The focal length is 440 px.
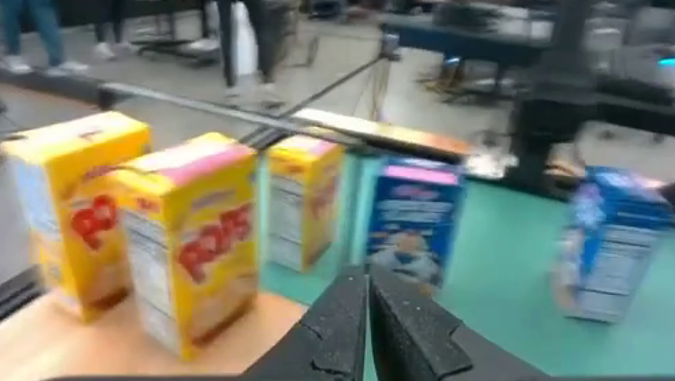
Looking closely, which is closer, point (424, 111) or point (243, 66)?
point (424, 111)

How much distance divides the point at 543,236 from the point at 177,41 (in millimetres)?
4633

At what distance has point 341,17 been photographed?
591.2cm

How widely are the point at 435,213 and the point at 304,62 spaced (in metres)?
4.537

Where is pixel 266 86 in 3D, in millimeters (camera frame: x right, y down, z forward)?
(-627, -907, 3904)

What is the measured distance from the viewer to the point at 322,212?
0.419m

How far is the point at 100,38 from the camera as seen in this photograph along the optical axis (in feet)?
14.745

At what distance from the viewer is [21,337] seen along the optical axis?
10.66 inches

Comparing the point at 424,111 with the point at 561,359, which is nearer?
the point at 561,359

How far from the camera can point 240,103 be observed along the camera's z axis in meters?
3.484

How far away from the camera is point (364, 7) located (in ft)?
19.245

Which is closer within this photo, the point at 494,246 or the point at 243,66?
the point at 494,246

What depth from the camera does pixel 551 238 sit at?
50.8 centimetres

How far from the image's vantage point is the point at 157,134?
112.41 inches

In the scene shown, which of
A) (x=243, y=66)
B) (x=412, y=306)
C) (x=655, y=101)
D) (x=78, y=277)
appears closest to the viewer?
(x=412, y=306)

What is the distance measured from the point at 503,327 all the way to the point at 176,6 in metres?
4.978

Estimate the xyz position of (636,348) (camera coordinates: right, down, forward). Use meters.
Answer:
(0.250, 0.133, 0.368)

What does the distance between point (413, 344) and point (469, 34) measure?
995mm

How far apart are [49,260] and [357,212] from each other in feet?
1.085

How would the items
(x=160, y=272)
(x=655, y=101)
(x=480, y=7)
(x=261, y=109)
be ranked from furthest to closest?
1. (x=261, y=109)
2. (x=480, y=7)
3. (x=655, y=101)
4. (x=160, y=272)

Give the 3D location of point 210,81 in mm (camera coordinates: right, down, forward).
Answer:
(-1123, -960, 3905)

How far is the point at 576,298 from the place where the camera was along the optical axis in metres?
0.387

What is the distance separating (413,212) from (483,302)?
0.122m
